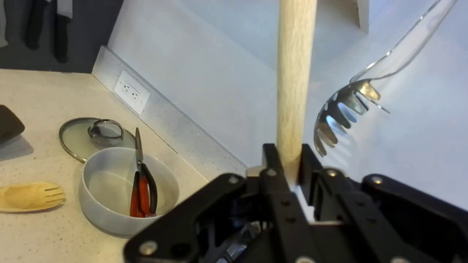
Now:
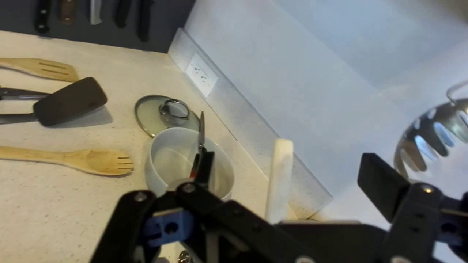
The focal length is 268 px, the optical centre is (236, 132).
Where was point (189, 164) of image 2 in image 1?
[129, 184]
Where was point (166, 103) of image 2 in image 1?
[96, 125]
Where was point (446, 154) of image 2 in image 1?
[349, 126]
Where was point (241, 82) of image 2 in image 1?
[174, 94]
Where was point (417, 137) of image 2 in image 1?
[328, 117]
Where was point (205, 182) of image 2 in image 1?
on the gripper
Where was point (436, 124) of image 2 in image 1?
[339, 104]
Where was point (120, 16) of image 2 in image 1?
[29, 37]
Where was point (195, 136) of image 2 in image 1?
[132, 153]
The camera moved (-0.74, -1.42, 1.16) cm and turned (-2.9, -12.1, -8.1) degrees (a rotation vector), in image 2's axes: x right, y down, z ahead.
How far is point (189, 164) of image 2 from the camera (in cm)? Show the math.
In image 1: (129, 184)
Lens distortion: small
Without the rotation = (129, 184) rotated by (2.9, 12.1, 8.1) degrees = (186, 157)
Parallax in y = 157 − 164 = -7 px, too small to triangulate
Depth by eye ≈ 57.5 cm
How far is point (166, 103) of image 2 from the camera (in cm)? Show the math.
In image 1: (96, 125)
Lens distortion: small
Without the rotation = (96, 125) rotated by (2.9, 12.1, 8.1) degrees = (164, 98)
Parallax in y = 98 − 103 = -5 px, too small to triangulate
Depth by eye ≈ 64.1 cm
